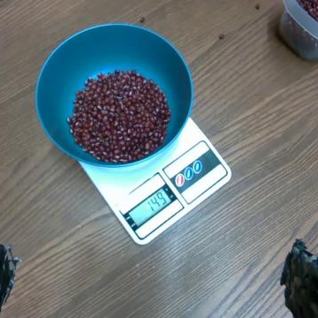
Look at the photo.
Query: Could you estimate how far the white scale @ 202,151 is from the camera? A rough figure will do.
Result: Roughly 15 inches.
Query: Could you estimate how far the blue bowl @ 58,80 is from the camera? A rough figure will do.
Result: Roughly 13 inches.
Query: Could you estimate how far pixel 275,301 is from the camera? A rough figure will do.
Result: Roughly 14 inches.
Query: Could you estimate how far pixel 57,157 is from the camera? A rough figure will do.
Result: Roughly 15 inches.
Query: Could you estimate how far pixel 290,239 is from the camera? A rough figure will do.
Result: Roughly 15 inches.
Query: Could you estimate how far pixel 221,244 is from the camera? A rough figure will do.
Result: Roughly 14 inches.
